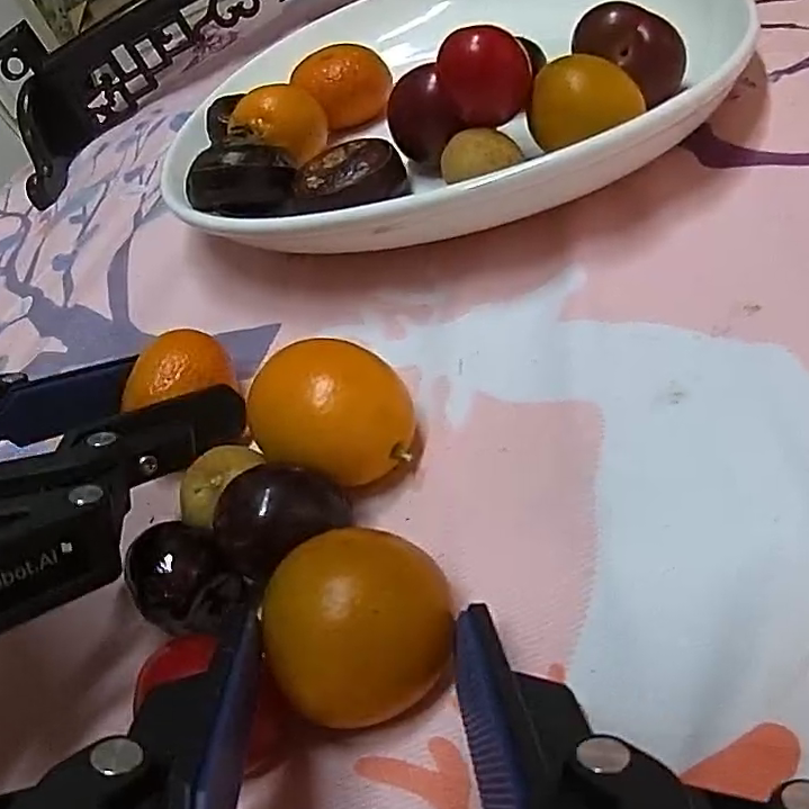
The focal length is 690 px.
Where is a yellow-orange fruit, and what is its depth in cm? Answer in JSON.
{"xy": [360, 618], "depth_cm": 11.3}
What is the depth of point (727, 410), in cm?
13.7
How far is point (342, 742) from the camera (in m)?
0.127
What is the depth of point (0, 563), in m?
0.105
